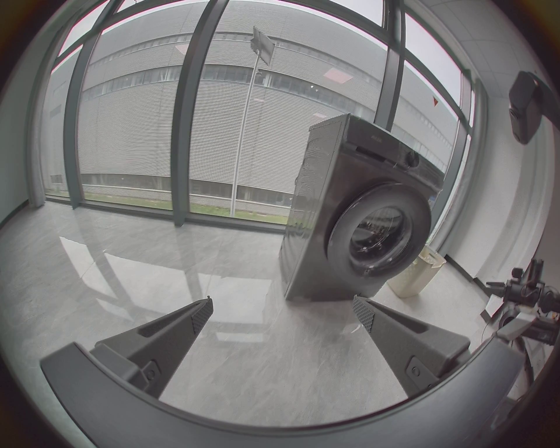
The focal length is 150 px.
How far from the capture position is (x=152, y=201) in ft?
3.568

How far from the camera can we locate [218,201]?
1198mm

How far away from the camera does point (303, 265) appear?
59.4cm

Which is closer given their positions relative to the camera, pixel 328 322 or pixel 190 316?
pixel 190 316

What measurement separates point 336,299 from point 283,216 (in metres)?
0.808

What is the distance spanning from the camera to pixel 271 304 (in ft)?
2.292

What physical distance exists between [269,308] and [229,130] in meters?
1.156

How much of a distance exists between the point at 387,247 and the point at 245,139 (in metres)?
1.120

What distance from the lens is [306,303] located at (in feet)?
2.421

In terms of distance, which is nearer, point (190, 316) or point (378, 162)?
point (190, 316)

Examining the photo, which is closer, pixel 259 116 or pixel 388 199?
pixel 388 199

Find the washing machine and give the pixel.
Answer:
[361, 222]

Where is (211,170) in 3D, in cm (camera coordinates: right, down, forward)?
(-53.3, -40.5, 107.1)

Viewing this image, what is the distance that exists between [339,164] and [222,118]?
0.950m

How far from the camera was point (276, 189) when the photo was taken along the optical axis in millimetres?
1214

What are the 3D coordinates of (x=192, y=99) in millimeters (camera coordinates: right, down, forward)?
(-600, -844, 756)

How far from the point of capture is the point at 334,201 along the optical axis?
0.476 meters

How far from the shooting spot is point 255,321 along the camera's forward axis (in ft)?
1.961
